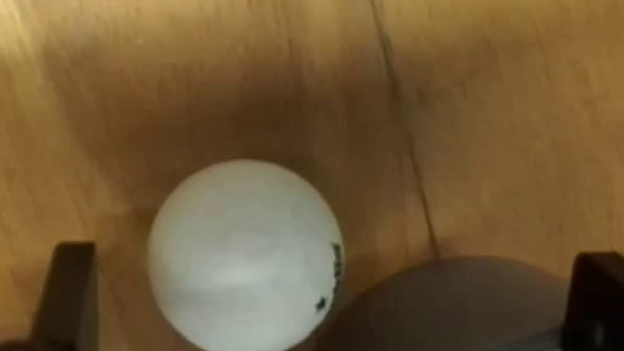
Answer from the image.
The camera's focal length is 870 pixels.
* **closest between the spot at pixel (320, 7) and the spot at pixel (250, 211):** The spot at pixel (250, 211).
* **range to the white ball:** 16 centimetres.
* **range the spot at pixel (214, 155) to the spot at pixel (98, 120):** 3 centimetres.
